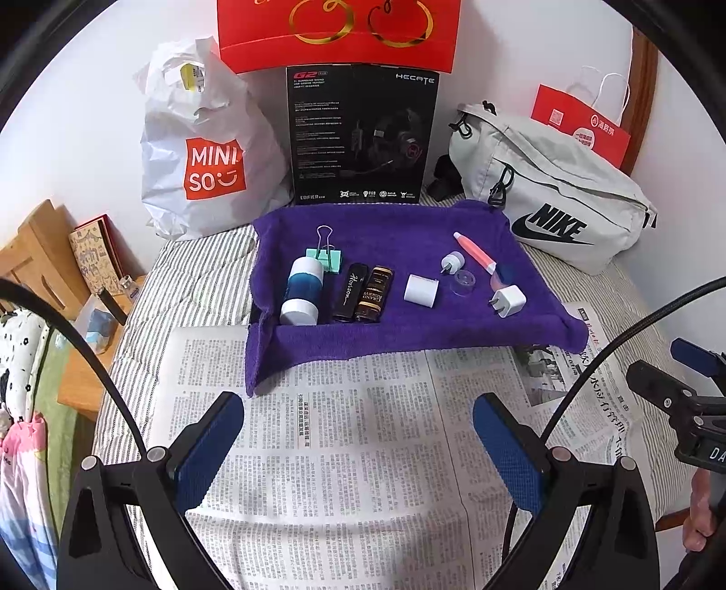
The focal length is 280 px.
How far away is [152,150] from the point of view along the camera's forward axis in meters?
0.250

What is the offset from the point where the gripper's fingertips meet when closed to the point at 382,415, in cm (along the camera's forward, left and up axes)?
(9.6, -2.1, -5.0)

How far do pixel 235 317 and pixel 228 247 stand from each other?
13.5cm

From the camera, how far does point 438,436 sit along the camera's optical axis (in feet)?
0.700

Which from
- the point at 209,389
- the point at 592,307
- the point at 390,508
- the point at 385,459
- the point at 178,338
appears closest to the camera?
the point at 390,508

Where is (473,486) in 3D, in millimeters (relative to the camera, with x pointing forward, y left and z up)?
(181, -94, -139)

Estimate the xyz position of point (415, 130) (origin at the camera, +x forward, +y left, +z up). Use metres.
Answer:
(0.341, -0.084, 0.274)

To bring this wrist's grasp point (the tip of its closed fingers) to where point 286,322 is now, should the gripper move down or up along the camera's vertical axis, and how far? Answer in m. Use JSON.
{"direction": "up", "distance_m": 0.029}

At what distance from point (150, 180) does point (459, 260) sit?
44.3 cm

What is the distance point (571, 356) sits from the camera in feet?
0.857

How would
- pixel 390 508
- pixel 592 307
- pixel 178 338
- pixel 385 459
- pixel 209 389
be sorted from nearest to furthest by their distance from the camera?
pixel 390 508, pixel 385 459, pixel 209 389, pixel 178 338, pixel 592 307

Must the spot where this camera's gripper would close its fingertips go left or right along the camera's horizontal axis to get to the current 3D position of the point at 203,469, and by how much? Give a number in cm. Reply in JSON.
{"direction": "left", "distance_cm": 4.9}

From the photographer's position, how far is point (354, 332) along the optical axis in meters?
0.237

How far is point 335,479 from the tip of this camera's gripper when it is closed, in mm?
111

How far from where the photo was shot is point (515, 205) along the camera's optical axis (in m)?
0.346

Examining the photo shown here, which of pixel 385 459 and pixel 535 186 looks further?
pixel 535 186

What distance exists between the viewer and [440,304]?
299 millimetres

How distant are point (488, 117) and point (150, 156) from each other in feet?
1.563

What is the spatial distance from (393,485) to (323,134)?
42.7cm

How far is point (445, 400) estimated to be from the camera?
0.770 ft

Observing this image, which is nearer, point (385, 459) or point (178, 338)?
point (385, 459)

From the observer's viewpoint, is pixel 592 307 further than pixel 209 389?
Yes

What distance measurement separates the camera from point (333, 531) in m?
0.160

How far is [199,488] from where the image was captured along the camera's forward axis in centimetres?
6.4

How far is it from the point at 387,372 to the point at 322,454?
9.5cm

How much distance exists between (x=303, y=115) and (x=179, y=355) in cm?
34.5

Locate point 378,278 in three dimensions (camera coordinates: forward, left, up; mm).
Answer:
(306, -22, 41)
